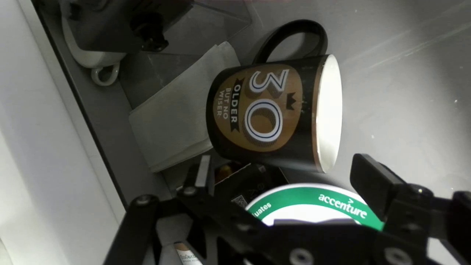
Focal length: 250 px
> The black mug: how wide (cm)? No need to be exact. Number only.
12
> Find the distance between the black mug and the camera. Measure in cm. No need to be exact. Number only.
17
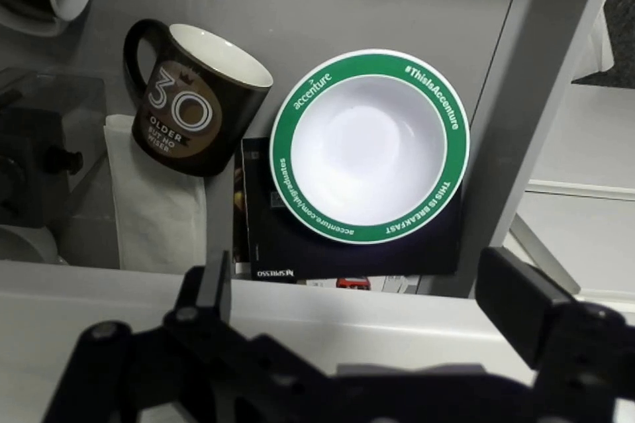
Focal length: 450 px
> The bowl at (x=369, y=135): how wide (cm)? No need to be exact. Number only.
16
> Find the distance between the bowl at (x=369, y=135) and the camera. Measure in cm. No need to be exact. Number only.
41
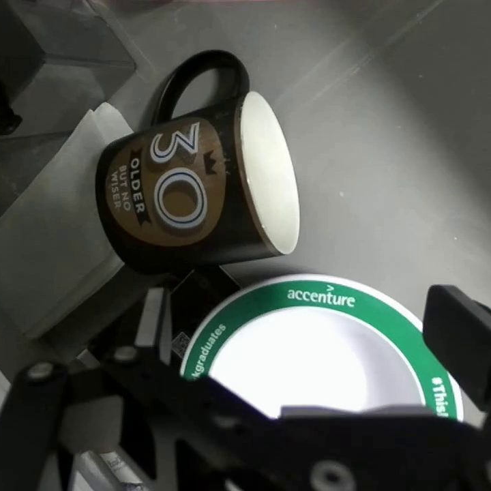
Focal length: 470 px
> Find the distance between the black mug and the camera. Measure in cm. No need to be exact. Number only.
23
